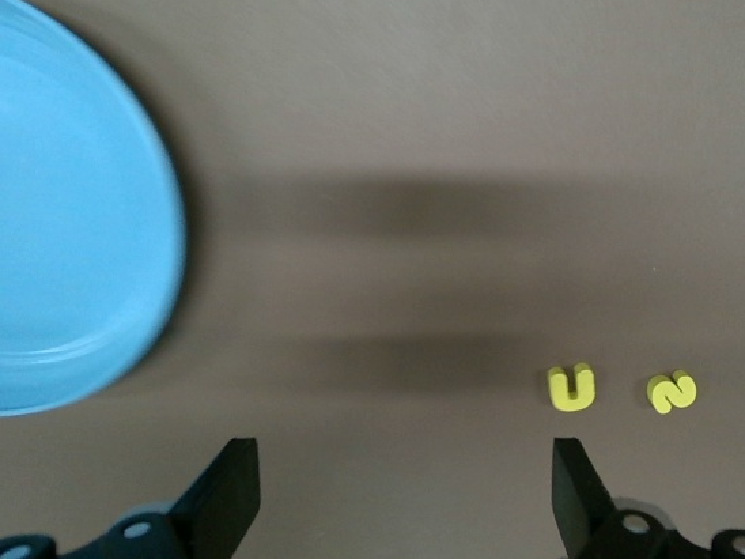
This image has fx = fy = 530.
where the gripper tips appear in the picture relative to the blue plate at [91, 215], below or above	below
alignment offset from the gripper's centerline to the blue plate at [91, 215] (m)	left 0.156; up 0.072
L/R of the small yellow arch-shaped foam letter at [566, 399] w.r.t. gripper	right
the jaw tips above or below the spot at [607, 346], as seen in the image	below
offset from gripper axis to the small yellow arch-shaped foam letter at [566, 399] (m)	right 0.079; down 0.028
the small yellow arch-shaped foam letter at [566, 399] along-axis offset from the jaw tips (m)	0.118
